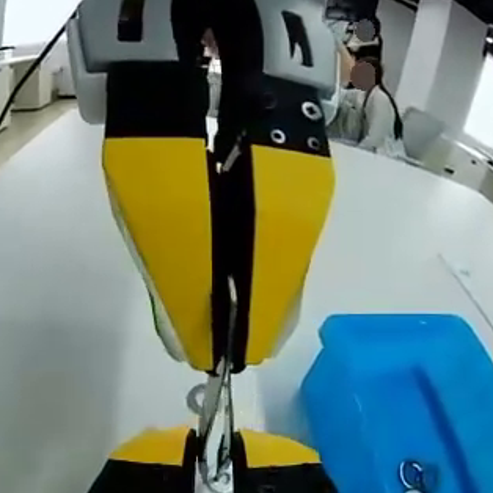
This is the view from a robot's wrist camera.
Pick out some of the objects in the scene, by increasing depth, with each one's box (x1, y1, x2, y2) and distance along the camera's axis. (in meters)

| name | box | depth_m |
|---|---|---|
| white cabinet | [443, 149, 491, 192] | 2.345 |
| white cabinet | [11, 60, 53, 111] | 2.997 |

